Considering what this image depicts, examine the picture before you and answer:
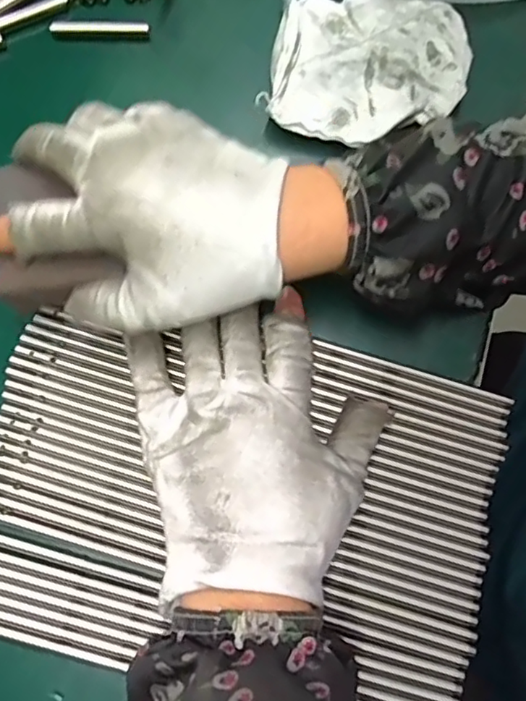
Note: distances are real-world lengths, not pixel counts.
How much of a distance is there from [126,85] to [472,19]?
0.212m

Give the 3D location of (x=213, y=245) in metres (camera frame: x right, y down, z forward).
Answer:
(-0.020, -0.043, 0.233)

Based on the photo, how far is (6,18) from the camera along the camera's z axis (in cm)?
33.2

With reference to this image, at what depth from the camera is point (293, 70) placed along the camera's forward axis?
1.040 feet

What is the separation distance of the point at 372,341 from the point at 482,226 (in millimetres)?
90

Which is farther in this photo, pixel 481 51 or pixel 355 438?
pixel 481 51

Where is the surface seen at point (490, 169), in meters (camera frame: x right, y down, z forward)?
(0.102, -0.081, 0.252)

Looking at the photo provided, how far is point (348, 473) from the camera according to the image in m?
0.264

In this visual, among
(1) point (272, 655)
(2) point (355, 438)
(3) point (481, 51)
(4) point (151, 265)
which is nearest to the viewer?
(1) point (272, 655)

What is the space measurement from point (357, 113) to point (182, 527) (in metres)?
0.233

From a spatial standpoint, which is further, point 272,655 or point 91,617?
point 91,617

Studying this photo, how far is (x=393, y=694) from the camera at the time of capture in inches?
10.67

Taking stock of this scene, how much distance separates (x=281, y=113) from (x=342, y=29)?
7.5cm

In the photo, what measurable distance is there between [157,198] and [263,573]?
0.516 ft

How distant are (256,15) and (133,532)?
31.2cm

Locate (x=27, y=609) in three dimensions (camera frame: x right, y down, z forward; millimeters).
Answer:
(-111, 122, 277)

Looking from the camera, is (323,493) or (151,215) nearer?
(151,215)

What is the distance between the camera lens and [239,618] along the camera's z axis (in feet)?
0.734

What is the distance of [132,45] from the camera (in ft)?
1.111

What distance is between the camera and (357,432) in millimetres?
273

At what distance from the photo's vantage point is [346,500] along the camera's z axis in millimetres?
260

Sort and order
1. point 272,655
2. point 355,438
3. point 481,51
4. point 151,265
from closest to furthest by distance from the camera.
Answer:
1. point 272,655
2. point 151,265
3. point 355,438
4. point 481,51

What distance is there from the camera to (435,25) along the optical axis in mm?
314
